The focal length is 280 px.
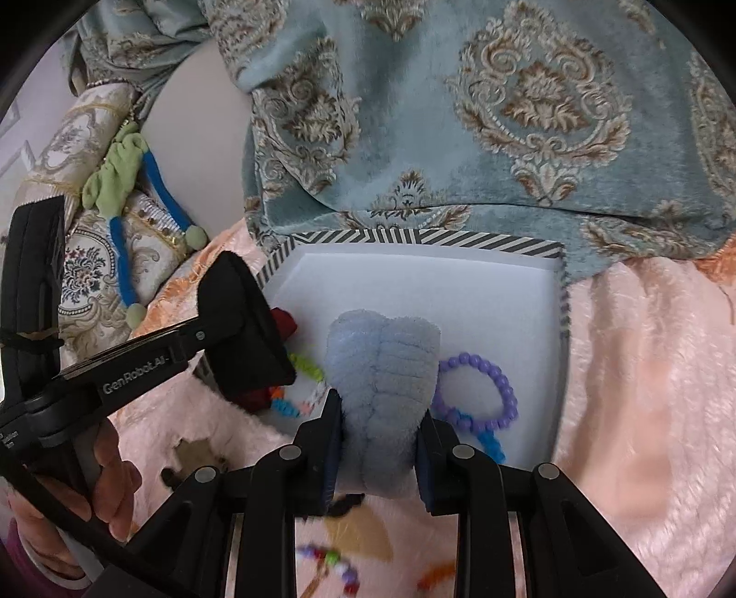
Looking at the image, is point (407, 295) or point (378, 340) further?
point (407, 295)

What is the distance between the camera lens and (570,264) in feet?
0.741

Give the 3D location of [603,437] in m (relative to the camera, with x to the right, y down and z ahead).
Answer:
(0.147, 0.070, 0.124)

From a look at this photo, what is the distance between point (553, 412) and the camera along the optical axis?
148mm

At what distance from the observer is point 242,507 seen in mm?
60

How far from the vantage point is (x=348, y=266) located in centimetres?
33.2

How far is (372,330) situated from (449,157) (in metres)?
0.271

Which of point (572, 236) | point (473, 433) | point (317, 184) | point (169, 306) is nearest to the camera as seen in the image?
point (473, 433)

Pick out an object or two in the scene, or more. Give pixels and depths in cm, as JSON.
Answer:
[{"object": "blue scrunchie", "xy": [384, 368], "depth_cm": 10.7}, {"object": "striped box", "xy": [459, 241], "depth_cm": 26.3}]

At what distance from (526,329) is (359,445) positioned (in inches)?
7.00

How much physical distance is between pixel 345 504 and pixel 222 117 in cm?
63.9

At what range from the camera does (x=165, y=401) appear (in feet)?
0.879

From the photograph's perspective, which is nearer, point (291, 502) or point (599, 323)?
point (291, 502)

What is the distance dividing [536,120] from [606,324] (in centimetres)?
22.3

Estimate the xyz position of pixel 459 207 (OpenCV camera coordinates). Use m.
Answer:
(0.104, -0.139, 0.302)

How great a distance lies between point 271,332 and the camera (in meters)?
0.189

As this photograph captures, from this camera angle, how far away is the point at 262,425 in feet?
0.779

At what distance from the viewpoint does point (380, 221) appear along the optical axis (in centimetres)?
34.0
